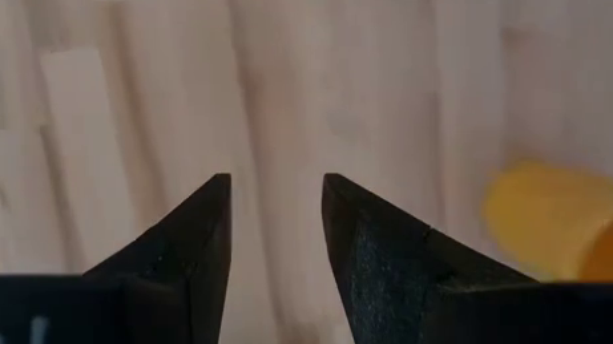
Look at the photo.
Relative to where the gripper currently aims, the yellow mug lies 0.167 meters to the right and 0.073 meters down.
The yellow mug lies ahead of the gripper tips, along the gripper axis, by 0.100 meters.
